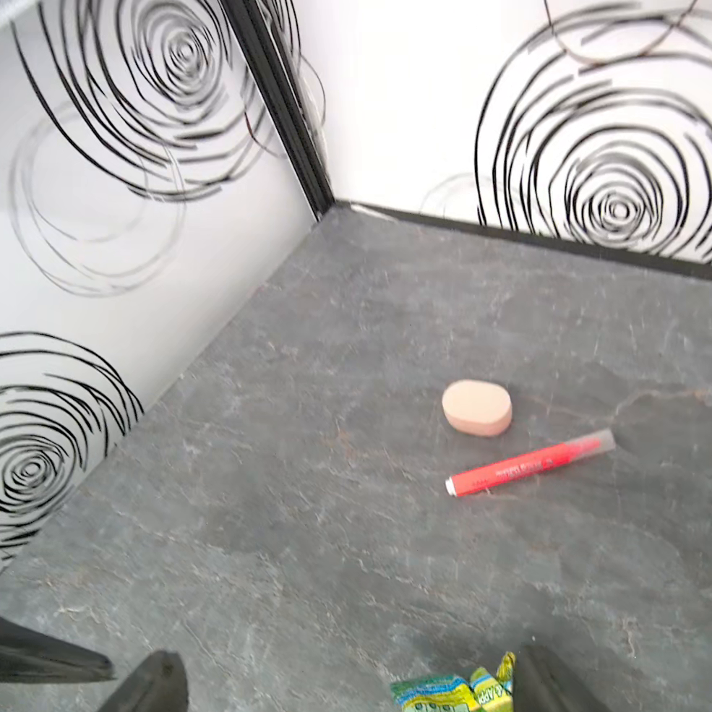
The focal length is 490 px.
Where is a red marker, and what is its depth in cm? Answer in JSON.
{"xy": [526, 469], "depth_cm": 38.9}
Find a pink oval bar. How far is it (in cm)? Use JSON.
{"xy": [475, 407], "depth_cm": 42.0}
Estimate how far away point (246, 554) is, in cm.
44.6
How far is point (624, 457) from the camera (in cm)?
37.8
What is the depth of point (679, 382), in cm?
39.6
